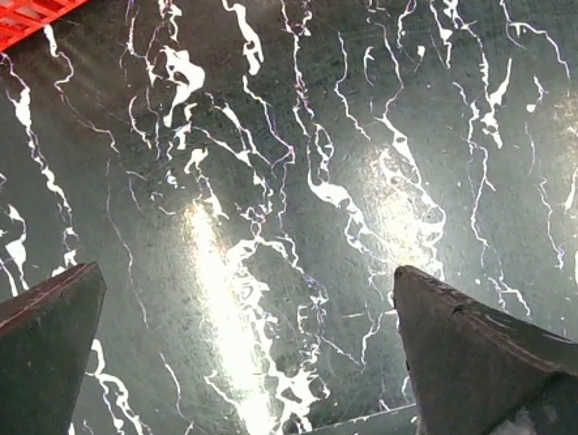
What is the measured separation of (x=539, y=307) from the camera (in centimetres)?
39.7

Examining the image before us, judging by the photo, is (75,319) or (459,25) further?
(459,25)

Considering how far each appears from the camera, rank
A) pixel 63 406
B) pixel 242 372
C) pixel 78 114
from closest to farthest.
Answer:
pixel 63 406 < pixel 78 114 < pixel 242 372

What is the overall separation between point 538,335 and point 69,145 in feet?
1.171

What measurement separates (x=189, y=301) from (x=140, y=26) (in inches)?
8.23

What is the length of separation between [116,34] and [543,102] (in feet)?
1.043

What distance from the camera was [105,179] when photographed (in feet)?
1.233

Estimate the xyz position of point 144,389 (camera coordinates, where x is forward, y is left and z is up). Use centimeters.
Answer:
(39.3, 11.4, -13.5)

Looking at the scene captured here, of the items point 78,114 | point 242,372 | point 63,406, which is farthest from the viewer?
point 242,372

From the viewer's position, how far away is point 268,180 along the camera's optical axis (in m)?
0.380

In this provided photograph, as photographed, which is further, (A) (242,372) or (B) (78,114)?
(A) (242,372)

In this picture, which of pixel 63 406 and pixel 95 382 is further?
pixel 95 382

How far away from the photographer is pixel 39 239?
0.378 meters

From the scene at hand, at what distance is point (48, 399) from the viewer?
4.25 inches

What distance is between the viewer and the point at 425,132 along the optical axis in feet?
1.251

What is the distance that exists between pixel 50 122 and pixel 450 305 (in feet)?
1.144

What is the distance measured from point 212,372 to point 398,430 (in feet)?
0.511

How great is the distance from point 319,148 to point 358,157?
0.098ft

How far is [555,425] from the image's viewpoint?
0.073 m

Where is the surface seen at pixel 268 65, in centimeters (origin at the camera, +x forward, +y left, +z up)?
(37.2, 1.6, 11.2)

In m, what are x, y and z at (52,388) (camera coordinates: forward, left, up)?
(0.110, 0.053, -0.038)

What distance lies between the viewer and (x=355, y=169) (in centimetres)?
38.2

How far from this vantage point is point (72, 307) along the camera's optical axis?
0.398 feet
